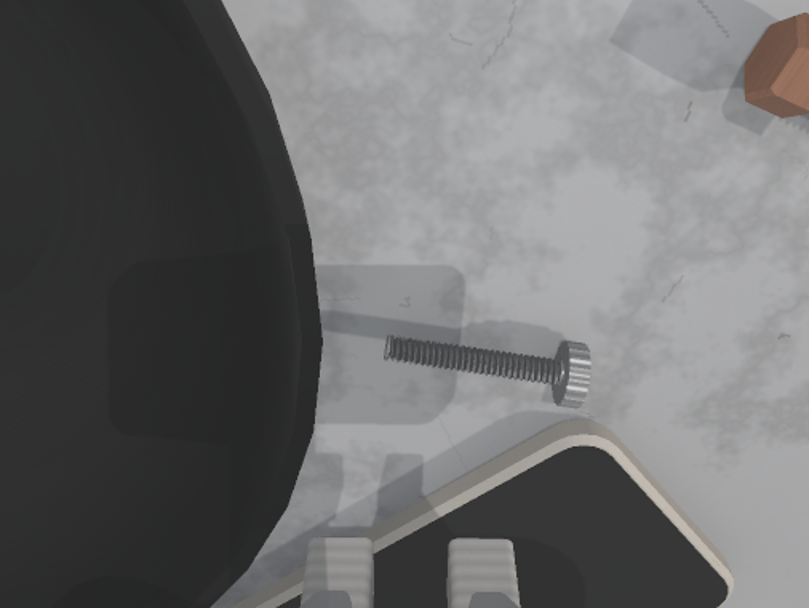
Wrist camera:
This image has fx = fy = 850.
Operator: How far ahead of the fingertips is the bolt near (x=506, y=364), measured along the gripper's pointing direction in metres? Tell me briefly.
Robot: The bolt near (x=506, y=364) is 0.067 metres ahead.
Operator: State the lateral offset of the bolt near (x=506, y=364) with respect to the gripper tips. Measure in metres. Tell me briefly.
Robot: 0.020 metres to the right, more or less.
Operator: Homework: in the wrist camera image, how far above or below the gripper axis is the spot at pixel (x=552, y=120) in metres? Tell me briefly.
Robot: 0.035 metres up.
